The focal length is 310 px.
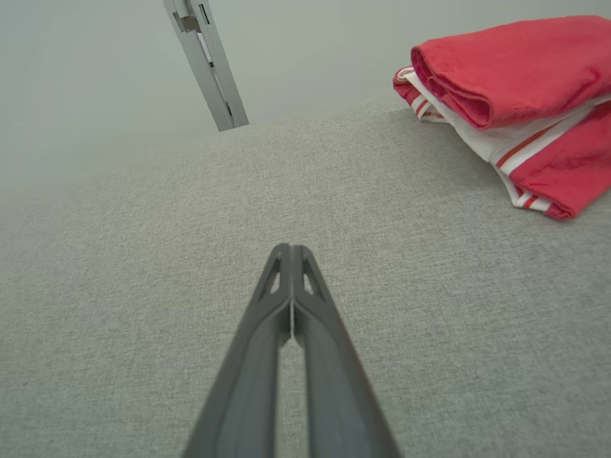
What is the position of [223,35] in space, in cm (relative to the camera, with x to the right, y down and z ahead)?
(-16.0, -38.4, 60.6)

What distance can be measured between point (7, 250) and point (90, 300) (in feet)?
0.604

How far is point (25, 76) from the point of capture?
61.3 centimetres

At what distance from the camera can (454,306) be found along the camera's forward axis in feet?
0.546

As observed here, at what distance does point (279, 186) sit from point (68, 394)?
205mm

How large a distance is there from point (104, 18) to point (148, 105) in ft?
0.577

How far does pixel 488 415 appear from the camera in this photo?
0.133 metres

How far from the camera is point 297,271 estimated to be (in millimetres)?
89

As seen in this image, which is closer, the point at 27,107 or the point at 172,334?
the point at 172,334

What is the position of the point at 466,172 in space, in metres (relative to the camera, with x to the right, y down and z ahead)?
(0.116, -0.041, 0.236)

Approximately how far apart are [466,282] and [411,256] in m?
0.031

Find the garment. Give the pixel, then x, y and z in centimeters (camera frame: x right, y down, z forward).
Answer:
(548, 102), at (13.5, -7.0, 18.0)

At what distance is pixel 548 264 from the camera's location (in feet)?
0.566

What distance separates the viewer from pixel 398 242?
7.92 inches

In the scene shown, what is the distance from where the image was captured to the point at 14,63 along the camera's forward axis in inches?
23.39

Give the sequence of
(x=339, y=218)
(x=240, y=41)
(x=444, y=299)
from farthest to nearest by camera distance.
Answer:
(x=240, y=41) → (x=339, y=218) → (x=444, y=299)

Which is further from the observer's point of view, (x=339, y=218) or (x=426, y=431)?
(x=339, y=218)

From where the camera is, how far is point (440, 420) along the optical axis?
13.5 cm
